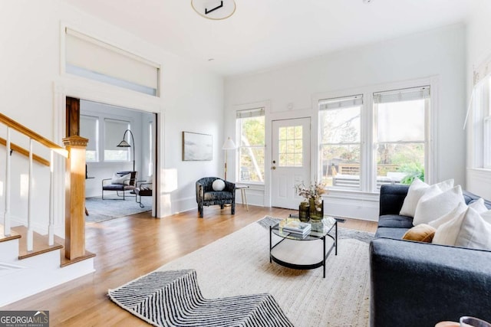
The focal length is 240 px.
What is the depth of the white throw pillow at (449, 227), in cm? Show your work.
Endpoints: (465, 209), (452, 245)
Physical span ≈ 21.2 cm
Apparent span = sqrt((465 - 452)^2 + (245 - 209)^2) = 38 px
Distance from the camera = focal length * physical span / apparent span = 240 * 21.2 / 38 = 133.9 cm
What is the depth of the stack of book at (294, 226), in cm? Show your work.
Endpoints: (283, 223), (310, 231)
Physical span ≈ 30.4 cm
Apparent span = sqrt((310 - 283)^2 + (231 - 223)^2) = 28 px
Distance from the camera = focal length * physical span / apparent span = 240 * 30.4 / 28 = 260.6 cm
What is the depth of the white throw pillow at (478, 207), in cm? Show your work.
Endpoints: (468, 206), (484, 199)
Physical span ≈ 12.1 cm
Apparent span = sqrt((484 - 468)^2 + (206 - 199)^2) = 17 px
Distance from the camera = focal length * physical span / apparent span = 240 * 12.1 / 17 = 170.8 cm
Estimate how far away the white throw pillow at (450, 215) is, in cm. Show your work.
Endpoints: (431, 226), (466, 204)
Physical span ≈ 28.7 cm
Apparent span = sqrt((466 - 431)^2 + (226 - 204)^2) = 41 px
Distance from the camera = focal length * physical span / apparent span = 240 * 28.7 / 41 = 168.0 cm
